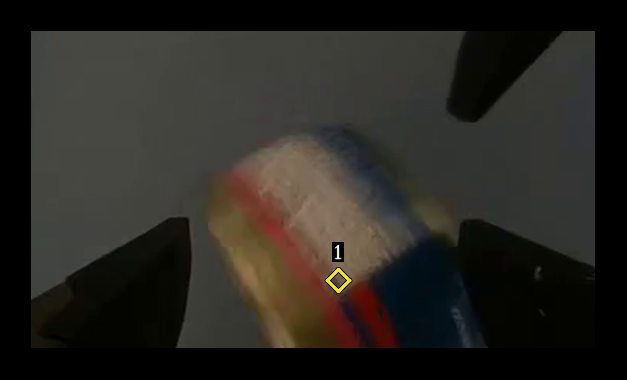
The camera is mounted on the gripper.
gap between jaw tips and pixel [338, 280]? 8 mm
